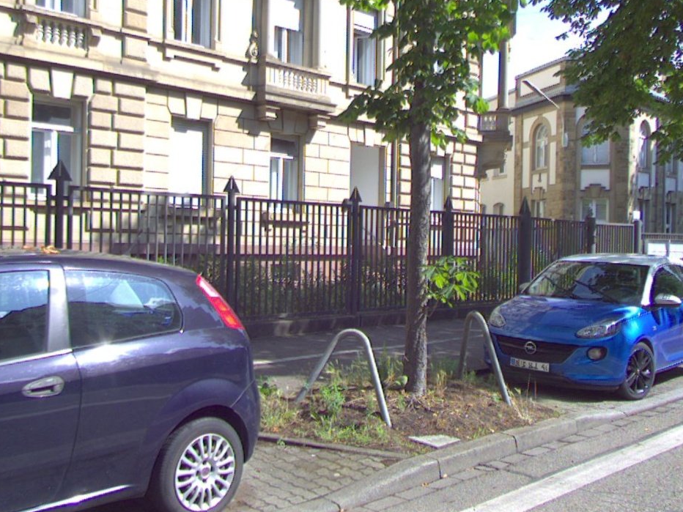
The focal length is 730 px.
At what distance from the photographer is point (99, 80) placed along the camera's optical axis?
14613mm

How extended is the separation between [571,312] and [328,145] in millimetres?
12421

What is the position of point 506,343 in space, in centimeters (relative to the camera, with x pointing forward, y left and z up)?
(827, -180, -93)

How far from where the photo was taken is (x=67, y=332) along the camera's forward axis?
3504 millimetres

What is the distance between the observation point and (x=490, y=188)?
40075 mm

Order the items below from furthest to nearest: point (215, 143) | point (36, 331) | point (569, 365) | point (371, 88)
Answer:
1. point (215, 143)
2. point (569, 365)
3. point (371, 88)
4. point (36, 331)

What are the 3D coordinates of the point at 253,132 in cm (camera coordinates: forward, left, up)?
(1780, 218, 295)

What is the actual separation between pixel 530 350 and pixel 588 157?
27534 millimetres

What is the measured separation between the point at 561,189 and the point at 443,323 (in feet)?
75.2

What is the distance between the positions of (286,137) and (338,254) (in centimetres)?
784

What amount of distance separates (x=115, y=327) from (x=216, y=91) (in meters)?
13.3

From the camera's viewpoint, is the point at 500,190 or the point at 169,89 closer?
the point at 169,89

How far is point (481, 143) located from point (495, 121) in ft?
2.67

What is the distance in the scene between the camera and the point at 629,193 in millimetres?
32905

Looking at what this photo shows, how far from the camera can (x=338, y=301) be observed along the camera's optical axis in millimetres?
11798

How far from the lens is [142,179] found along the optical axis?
15.4 meters

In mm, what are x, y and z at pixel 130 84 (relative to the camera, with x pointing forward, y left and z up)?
(15128, 4513, 3528)

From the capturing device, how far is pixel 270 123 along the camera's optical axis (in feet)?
59.7

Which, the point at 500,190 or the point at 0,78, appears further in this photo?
the point at 500,190

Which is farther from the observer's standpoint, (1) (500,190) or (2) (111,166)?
(1) (500,190)

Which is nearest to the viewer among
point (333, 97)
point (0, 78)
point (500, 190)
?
point (0, 78)

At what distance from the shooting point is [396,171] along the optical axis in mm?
21588

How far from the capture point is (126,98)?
15.1 m
